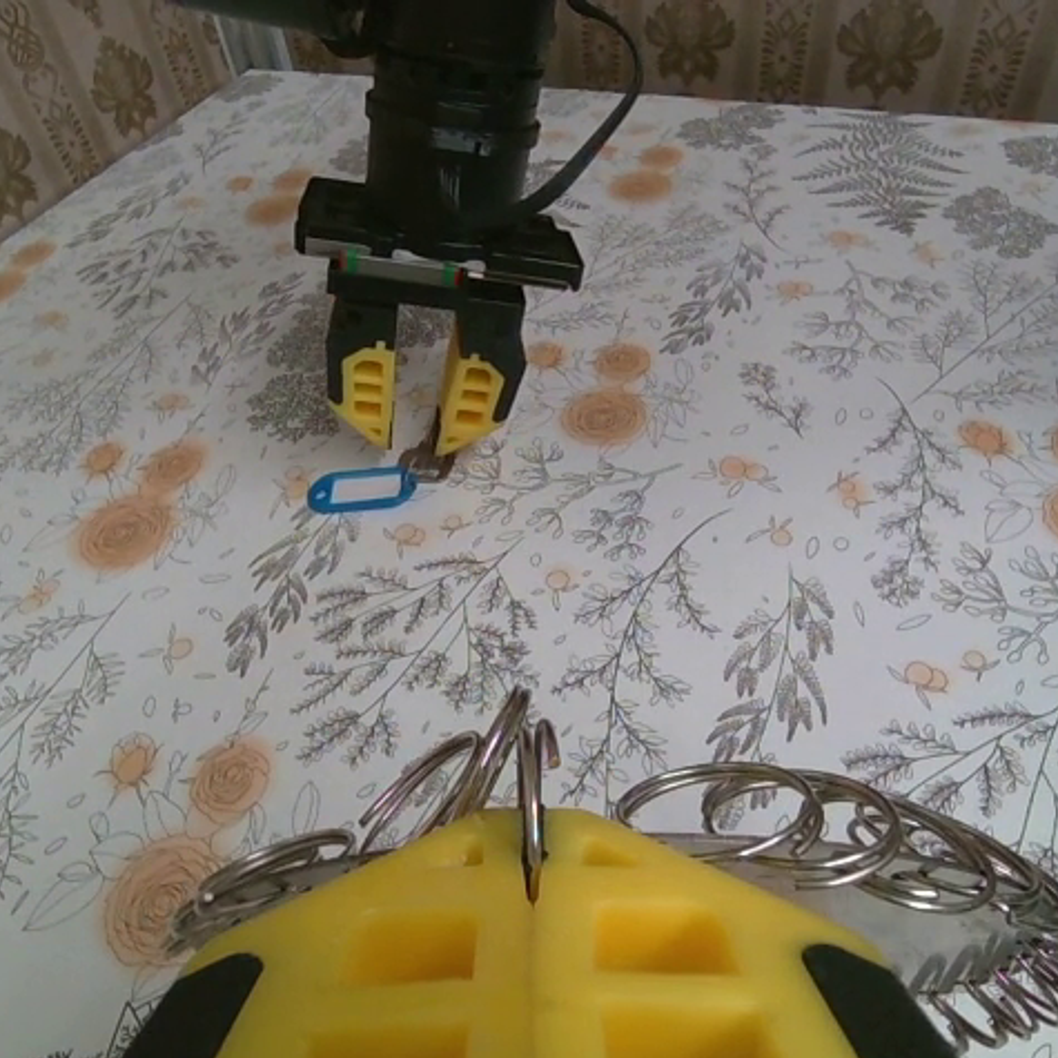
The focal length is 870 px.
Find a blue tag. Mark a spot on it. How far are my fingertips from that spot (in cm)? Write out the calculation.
Where the fingertips would meet: pixel (532, 853), depth ≈ 9.4 cm
Blue tag: pixel (370, 488), depth ≈ 38.2 cm
Ahead = object depth - fingertip depth = 38.2 - 9.4 = 28.8 cm
Right of the fingertips ≈ -6.5 cm
Down from the fingertips ≈ -5.5 cm
Total distance = √(ahead² + right² + down²) = √(28.8² + (-6.5)² + (-5.5)²) = 30.0 cm
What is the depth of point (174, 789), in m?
0.29
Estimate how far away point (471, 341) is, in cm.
31.9
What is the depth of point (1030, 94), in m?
0.58
